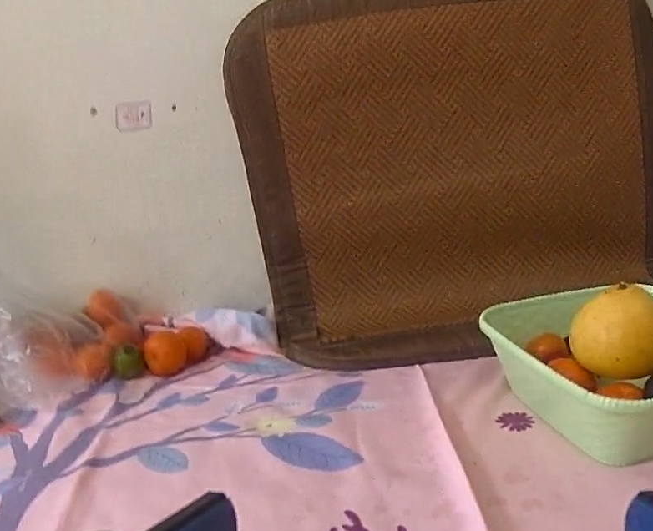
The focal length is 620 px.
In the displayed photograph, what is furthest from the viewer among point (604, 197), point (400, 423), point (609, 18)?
point (604, 197)

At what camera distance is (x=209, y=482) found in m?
0.35

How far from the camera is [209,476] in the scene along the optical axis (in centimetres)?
35.9

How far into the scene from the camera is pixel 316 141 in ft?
1.76

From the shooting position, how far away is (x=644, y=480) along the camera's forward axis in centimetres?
30.1

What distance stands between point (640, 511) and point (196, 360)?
0.46 metres

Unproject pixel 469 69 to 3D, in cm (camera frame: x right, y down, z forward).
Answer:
(11.7, -17.1, 51.0)

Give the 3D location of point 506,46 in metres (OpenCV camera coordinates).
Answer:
(0.147, -0.194, 0.500)

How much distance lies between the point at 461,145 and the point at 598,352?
0.25 m

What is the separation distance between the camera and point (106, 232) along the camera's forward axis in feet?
1.87

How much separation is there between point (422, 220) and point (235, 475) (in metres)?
0.29

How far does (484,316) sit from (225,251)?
25.9 cm

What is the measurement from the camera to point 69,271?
58.0 centimetres

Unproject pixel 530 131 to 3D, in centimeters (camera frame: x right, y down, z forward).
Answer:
(17.6, -12.2, 52.3)

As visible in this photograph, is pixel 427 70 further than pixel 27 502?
Yes

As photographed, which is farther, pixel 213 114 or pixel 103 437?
pixel 213 114

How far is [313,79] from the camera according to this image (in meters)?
0.52

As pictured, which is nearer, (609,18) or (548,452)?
(548,452)

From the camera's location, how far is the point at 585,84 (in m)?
0.51

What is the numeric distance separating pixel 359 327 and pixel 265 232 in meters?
0.12

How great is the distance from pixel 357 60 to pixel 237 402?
0.966 feet

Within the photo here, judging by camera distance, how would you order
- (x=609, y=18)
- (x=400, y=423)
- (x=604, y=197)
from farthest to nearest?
(x=604, y=197)
(x=609, y=18)
(x=400, y=423)

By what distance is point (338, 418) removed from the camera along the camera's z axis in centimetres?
41.1
